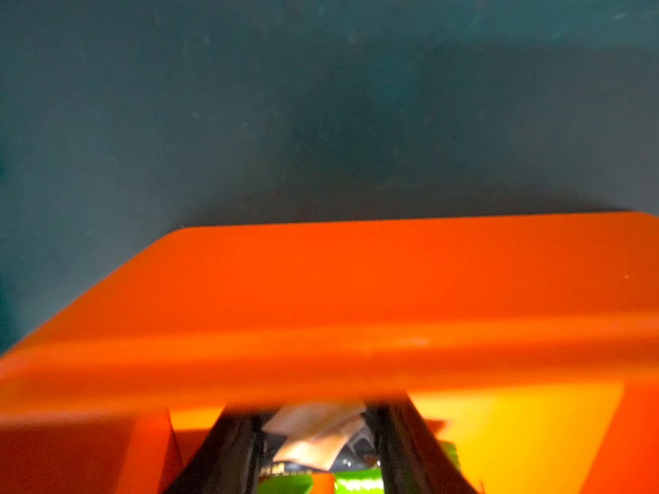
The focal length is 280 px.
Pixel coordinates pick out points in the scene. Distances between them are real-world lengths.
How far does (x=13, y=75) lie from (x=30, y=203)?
0.105 ft

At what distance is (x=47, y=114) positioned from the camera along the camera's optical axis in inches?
2.80

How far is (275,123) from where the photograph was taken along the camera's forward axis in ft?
0.247

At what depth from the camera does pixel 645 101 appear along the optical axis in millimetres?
79

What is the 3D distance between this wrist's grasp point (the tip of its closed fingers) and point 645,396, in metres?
0.119

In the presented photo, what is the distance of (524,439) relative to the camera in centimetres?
12.1

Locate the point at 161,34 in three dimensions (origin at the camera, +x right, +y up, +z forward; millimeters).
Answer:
(-42, 50, 67)

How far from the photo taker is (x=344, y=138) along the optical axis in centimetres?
7.8

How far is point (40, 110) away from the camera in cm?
7.1

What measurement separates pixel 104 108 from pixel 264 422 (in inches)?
3.47

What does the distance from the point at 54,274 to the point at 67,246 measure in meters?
0.011

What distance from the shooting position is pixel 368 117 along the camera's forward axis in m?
0.076

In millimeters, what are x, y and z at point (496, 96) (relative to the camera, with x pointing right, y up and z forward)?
(46, 39, 76)

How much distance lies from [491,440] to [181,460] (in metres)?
0.132

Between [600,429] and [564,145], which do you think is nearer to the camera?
[564,145]

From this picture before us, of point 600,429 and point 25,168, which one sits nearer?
point 25,168

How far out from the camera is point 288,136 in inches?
3.02

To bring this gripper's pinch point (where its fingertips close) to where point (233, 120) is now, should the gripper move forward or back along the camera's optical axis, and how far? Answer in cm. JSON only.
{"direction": "back", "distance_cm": 2.2}

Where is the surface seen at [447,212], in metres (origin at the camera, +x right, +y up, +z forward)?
(0.036, 0.010, 0.087)

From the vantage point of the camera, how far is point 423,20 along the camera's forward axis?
7.0cm

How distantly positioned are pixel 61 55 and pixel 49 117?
0.051 feet

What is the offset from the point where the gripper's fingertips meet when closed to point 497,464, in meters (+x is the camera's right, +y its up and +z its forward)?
(0.076, -0.041, 0.029)

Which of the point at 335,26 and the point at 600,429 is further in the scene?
the point at 600,429

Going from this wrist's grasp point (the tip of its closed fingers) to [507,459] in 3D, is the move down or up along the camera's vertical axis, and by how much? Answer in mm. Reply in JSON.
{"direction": "down", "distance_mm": 38}

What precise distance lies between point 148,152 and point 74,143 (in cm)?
2.0
